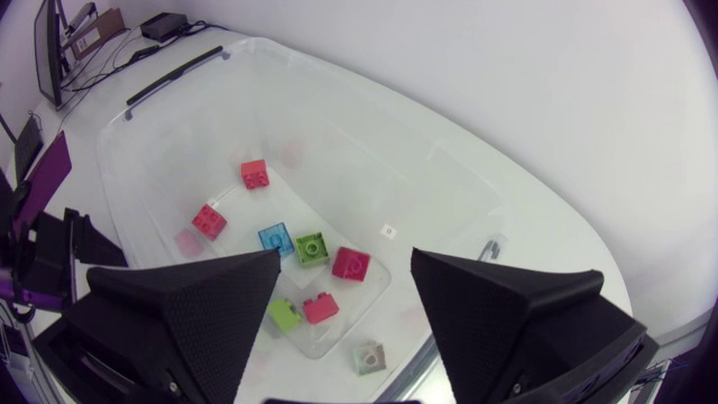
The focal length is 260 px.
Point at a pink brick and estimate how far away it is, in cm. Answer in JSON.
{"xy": [350, 264], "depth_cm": 26.0}
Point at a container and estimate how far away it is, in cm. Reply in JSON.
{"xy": [370, 146], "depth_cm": 19.4}
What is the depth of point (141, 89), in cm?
43.0
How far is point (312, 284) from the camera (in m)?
0.268
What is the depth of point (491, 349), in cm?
5.0
